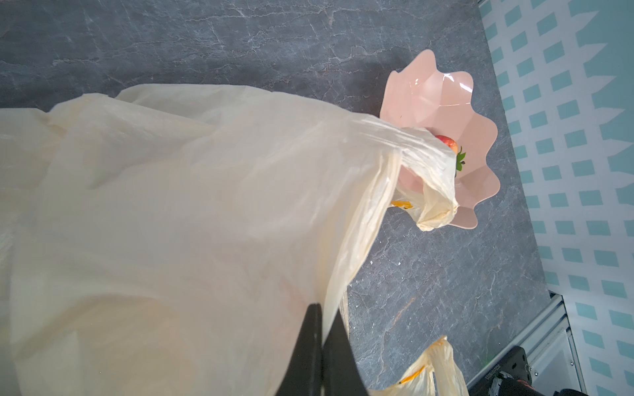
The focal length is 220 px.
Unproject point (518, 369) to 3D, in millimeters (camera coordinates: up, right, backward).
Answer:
(-314, 380, -420)

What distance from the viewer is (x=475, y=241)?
433mm

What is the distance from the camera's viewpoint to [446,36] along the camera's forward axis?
1.576 ft

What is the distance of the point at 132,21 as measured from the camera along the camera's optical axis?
0.238 meters

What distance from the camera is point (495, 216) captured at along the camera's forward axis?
474 millimetres

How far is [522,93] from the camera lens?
1.796ft

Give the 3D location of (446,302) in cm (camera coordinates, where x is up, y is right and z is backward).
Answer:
(-17.5, 21.8, -37.9)

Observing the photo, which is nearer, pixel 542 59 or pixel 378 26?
pixel 378 26

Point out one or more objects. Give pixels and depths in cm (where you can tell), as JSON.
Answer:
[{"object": "red strawberry", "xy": [445, 140]}, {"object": "pink scalloped bowl", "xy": [429, 103], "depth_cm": 38.7}]

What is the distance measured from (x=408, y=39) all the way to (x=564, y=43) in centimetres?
35.7

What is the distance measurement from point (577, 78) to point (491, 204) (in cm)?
30.2

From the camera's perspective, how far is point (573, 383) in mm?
511

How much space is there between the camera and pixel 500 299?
44.2cm

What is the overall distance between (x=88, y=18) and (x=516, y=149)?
82.7cm

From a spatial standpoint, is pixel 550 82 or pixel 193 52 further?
pixel 550 82

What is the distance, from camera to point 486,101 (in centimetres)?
51.8

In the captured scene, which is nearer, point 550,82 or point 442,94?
point 442,94

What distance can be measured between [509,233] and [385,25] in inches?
18.99
